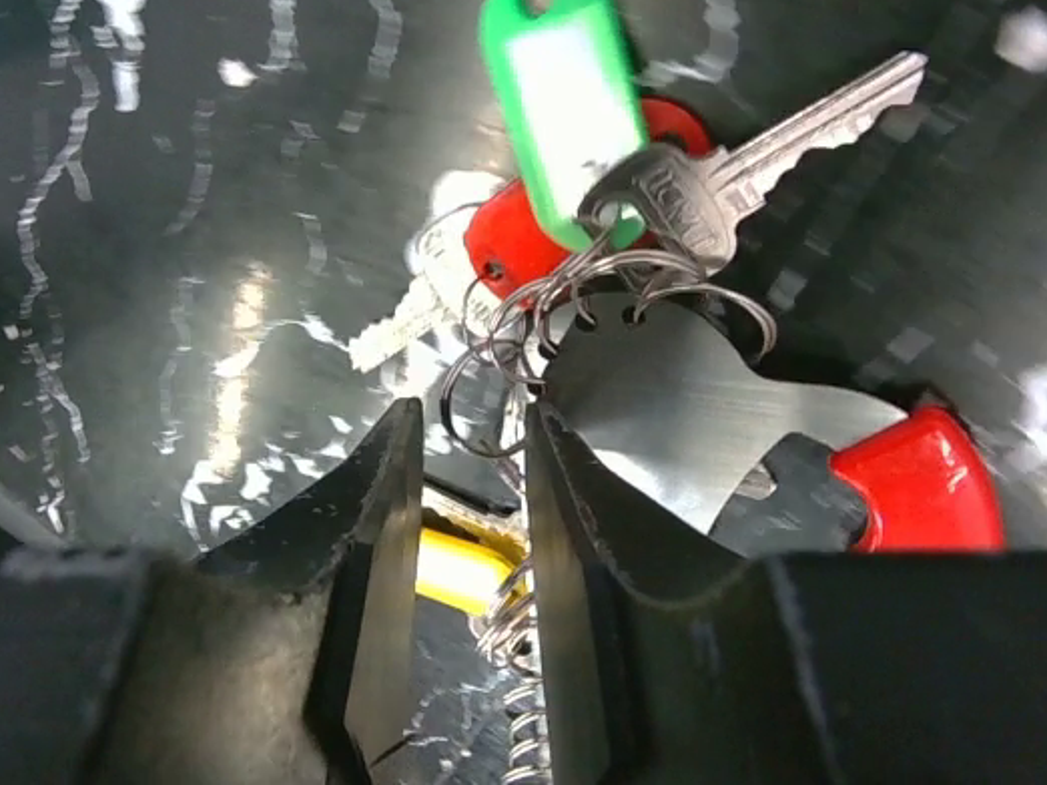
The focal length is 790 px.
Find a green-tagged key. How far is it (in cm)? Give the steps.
Location: (556, 53)
Opposite edges: (506, 117), (633, 79)
Span in the image = sqrt((633 - 506)^2 + (117 - 79)^2) = 133 px
Real span ≈ 2.1 cm
Distance = focal length * real span / span in the image = 790 * 2.1 / 133 = 12.5 cm
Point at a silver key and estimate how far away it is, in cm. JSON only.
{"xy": [694, 201], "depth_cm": 12.2}
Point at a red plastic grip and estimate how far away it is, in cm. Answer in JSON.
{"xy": [921, 474], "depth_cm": 12.4}
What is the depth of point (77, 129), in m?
0.188
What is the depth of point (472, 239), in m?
0.145
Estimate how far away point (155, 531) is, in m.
0.250
